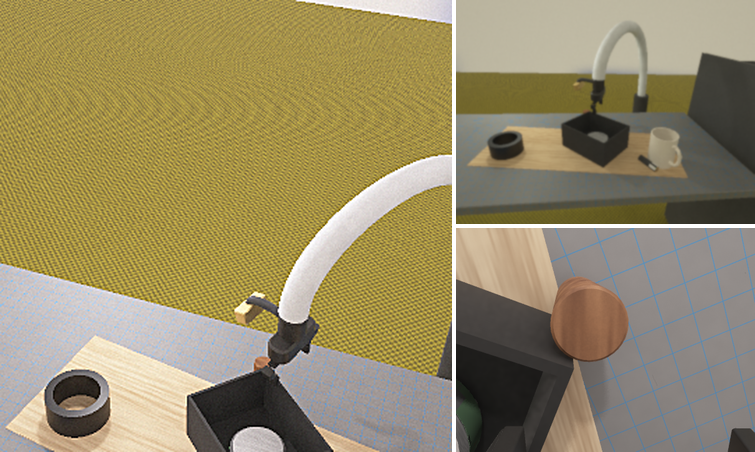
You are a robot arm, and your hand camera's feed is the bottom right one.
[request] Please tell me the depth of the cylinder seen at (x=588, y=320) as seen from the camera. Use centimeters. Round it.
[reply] 10 cm
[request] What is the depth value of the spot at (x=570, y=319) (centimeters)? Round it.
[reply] 9 cm
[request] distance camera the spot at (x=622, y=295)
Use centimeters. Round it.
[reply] 18 cm
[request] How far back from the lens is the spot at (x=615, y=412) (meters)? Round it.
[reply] 0.20 m
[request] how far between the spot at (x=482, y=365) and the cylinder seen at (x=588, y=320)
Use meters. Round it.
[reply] 0.11 m
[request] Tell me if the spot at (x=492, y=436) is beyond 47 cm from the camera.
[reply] No
